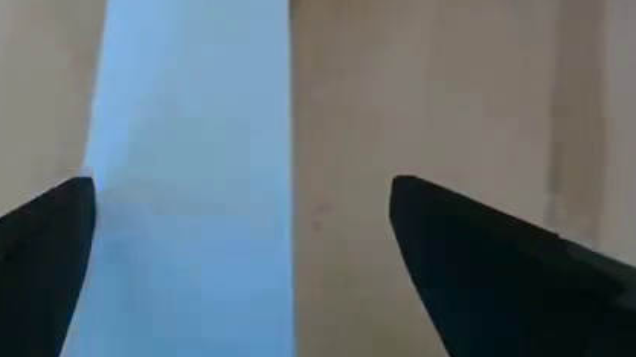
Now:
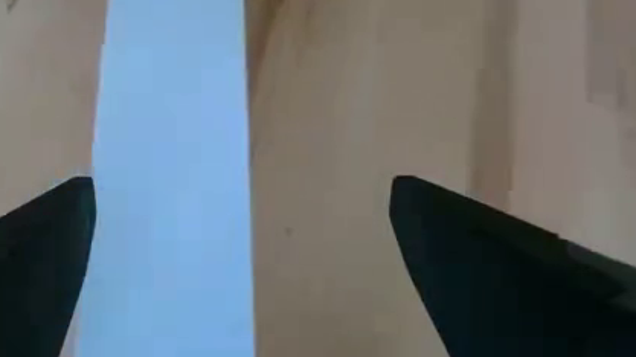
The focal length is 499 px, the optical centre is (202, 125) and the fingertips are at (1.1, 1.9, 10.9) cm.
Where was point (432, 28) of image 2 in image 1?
out of view
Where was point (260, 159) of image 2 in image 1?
[297, 147]
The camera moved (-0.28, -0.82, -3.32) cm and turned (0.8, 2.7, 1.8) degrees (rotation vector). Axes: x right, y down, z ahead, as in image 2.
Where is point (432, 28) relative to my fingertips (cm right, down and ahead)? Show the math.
Match in image 1: out of view, so can't triangulate
Depth ≈ 22.5 cm
Right of the camera = (x − centre x) × depth / focal length = (432 − 202) × 22.5 / 499 = 10.4 cm
Down from the camera = (y − centre y) × depth / focal length = (28 − 125) × 22.5 / 499 = -4.4 cm
From the fingertips = (right, down, depth) − fingertips = (10.4, -4.4, 22.5) − (1.1, 1.9, 10.9) = (9.3, -6.3, 11.6) cm
Between the fingers? no
